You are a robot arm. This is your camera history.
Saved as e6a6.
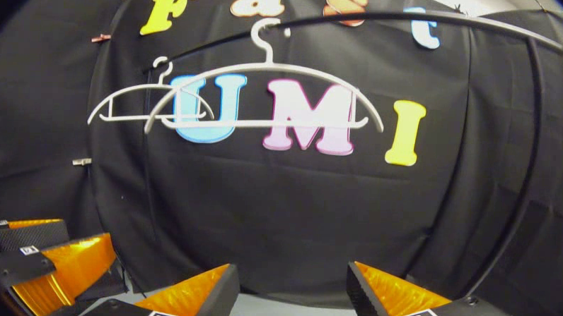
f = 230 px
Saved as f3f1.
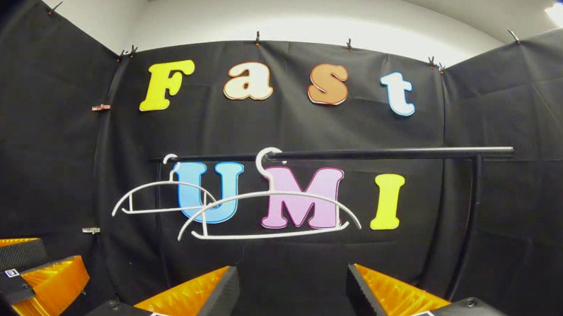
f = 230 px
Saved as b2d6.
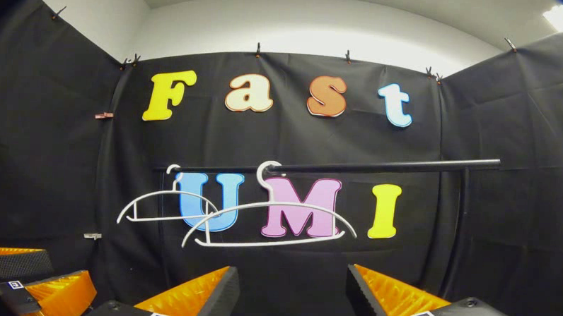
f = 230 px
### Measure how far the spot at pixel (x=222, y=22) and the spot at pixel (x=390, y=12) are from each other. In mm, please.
Approx. 1450 millimetres.

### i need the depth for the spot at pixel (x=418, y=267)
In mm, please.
Approx. 912 millimetres.

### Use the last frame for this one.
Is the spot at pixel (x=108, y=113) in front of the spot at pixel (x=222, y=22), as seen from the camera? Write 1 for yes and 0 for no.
1

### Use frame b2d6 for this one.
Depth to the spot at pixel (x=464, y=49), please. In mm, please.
Approx. 1424 millimetres.

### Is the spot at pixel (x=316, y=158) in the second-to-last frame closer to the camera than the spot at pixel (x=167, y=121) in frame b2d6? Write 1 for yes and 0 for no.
1

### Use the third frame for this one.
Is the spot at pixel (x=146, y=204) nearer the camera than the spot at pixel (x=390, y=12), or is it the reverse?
The spot at pixel (x=146, y=204).

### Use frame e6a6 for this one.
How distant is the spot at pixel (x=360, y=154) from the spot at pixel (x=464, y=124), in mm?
Approx. 589 millimetres.

